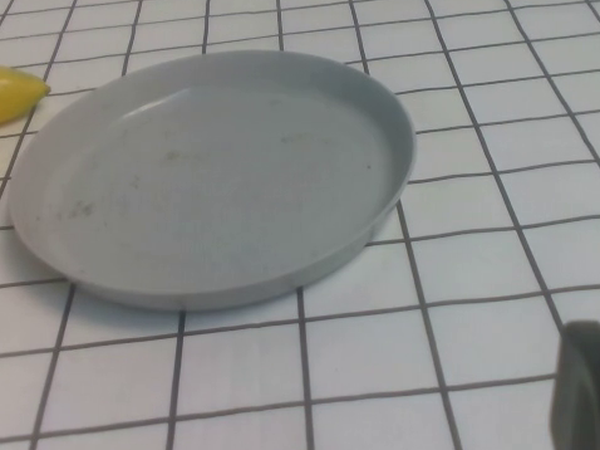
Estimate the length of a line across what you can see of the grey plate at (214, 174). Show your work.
Real size ≈ 18.4 cm
Opposite edges: (11, 219), (414, 144)
Size in pixels = √((414 - 11)² + (219 - 144)²) = 410 px
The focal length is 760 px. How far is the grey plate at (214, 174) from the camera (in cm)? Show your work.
Distance from the camera = focal length · real size / size in pixels = 760 · 18.4 / 410 = 34.1 cm
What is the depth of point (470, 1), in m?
0.500
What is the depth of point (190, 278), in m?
0.317
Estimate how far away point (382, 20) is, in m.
0.489
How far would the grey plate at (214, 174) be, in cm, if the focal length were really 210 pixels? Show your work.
Distance from the camera = focal length · real size / size in pixels = 210 · 18.4 / 410 = 9.4 cm
